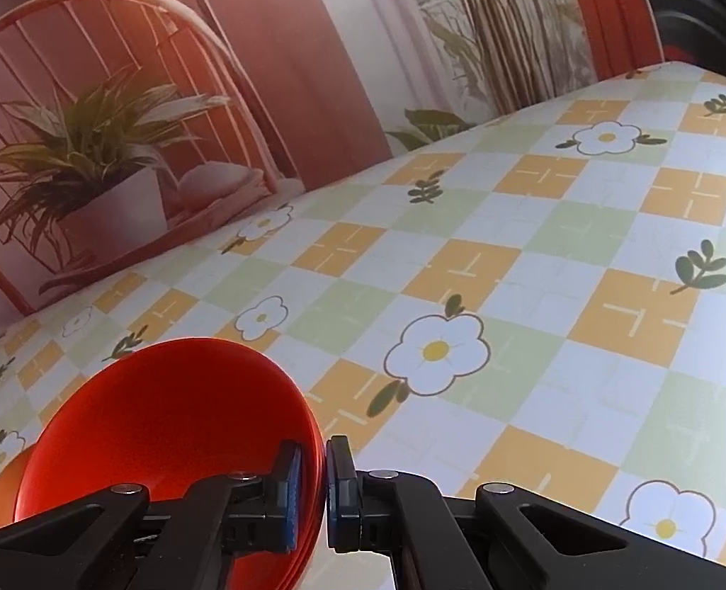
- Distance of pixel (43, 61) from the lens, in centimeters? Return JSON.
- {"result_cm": 45.4}
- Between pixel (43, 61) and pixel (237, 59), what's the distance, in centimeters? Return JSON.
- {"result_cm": 21.6}
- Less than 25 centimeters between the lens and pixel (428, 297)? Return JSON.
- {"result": false}
